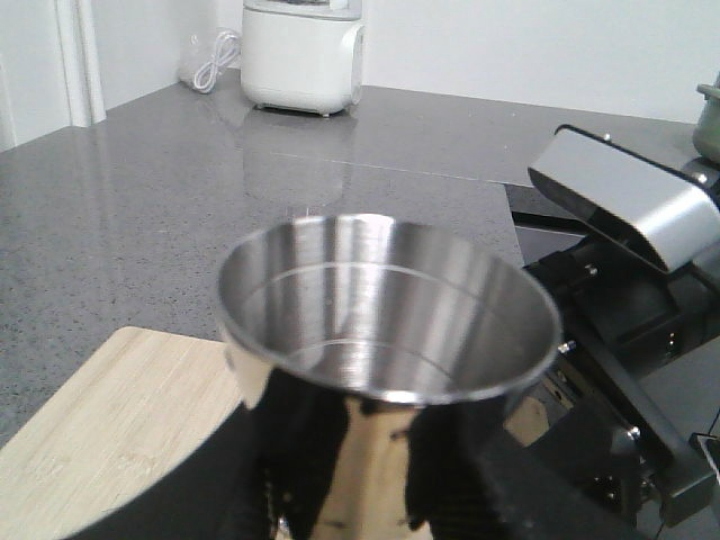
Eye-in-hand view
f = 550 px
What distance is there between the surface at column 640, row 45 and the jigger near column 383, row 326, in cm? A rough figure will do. 133 centimeters
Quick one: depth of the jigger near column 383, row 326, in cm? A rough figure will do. 12 centimeters
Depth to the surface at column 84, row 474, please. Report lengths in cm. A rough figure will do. 27 centimeters
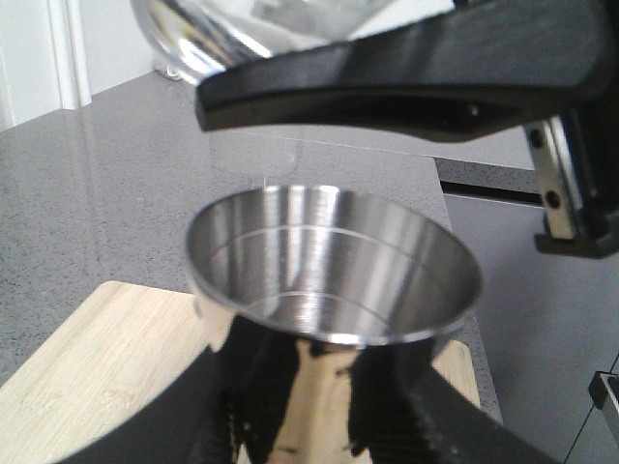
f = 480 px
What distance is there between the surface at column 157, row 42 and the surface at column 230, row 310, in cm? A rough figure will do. 5 centimeters
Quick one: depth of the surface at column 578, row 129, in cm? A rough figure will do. 11 centimeters
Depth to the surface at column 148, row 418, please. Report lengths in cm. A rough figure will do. 7 centimeters
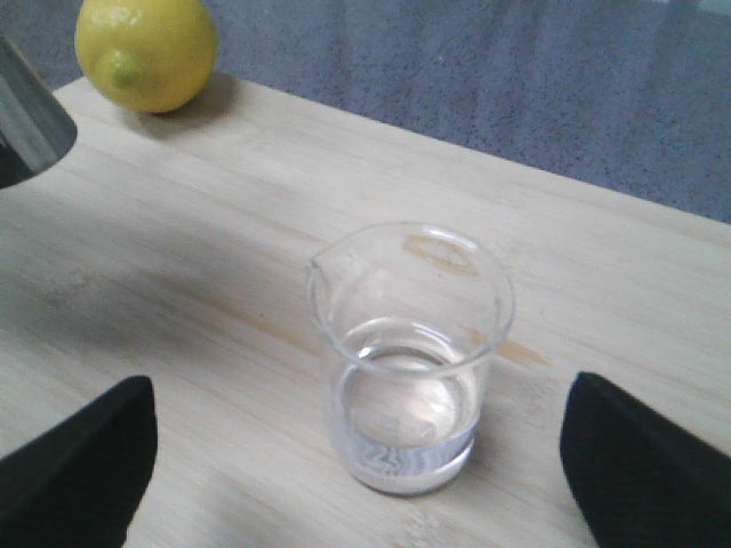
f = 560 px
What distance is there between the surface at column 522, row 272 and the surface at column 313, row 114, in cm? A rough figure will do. 16 centimeters
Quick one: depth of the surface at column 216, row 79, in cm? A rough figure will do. 34 centimeters
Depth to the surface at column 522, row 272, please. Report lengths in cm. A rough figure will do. 22 centimeters
